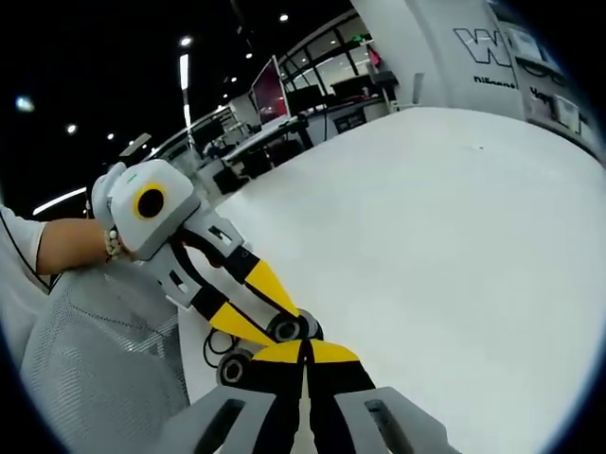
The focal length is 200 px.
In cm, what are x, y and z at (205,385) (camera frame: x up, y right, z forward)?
(-13.6, -9.3, 13.2)

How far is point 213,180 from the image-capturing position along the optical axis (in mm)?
3057

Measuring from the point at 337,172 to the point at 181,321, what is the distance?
356mm

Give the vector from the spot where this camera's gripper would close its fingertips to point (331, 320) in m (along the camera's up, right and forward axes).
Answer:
(-0.002, 0.016, 0.022)

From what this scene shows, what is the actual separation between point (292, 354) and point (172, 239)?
0.140 metres

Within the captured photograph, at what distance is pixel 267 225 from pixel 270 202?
79 millimetres

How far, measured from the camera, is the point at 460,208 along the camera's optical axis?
0.172m

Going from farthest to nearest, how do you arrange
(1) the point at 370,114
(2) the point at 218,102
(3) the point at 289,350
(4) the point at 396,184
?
(2) the point at 218,102, (1) the point at 370,114, (4) the point at 396,184, (3) the point at 289,350

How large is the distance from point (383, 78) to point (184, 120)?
13.921ft

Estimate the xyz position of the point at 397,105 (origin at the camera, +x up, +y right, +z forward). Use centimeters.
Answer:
(137.6, 93.5, 155.5)

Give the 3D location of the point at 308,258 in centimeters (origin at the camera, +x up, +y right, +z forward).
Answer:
(-2.1, 0.2, 21.3)

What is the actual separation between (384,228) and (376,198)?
6.4 centimetres

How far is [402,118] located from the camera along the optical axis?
55.2 centimetres

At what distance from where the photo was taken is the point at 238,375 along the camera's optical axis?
115 mm

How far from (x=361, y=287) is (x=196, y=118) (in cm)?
521.4

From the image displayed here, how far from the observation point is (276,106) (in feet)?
1.839

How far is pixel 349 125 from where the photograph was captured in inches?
68.43

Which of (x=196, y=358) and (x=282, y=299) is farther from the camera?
(x=196, y=358)

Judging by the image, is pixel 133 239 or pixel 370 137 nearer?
pixel 133 239

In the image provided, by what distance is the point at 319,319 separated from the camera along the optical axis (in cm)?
15.3

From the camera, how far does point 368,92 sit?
1757 mm

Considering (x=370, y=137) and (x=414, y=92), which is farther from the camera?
(x=414, y=92)

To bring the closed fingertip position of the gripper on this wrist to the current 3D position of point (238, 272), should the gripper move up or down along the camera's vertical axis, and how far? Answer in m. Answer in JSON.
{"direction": "up", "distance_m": 0.037}

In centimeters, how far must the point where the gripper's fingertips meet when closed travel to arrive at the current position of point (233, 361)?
6.8

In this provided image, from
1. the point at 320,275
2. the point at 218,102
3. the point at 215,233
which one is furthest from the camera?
the point at 218,102

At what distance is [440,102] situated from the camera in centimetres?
113.0

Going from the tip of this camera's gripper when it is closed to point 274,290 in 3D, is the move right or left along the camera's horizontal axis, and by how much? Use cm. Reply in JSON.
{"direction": "left", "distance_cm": 2.7}
